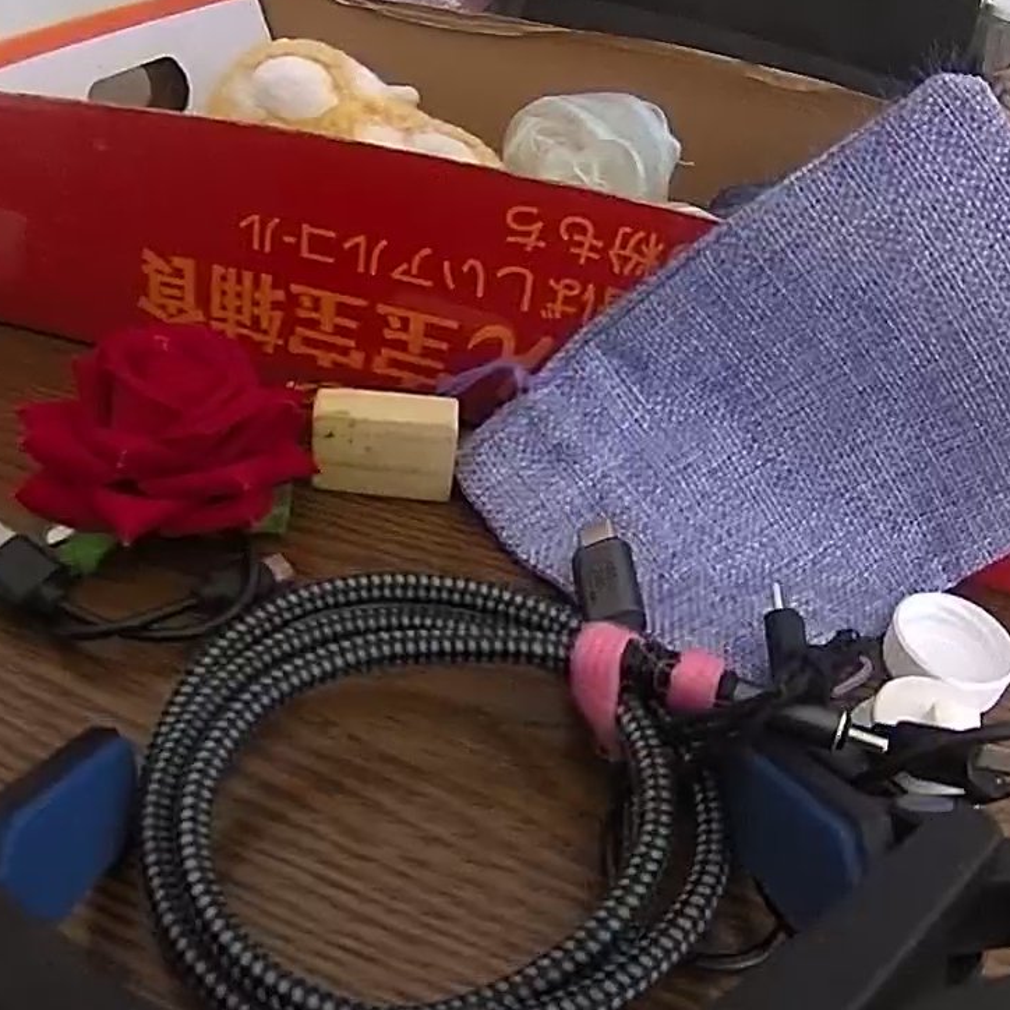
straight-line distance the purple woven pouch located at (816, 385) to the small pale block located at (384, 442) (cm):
9.6
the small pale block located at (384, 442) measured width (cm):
3.2
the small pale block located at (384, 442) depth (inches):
9.0
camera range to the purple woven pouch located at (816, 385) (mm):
213
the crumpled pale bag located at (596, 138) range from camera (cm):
32.4
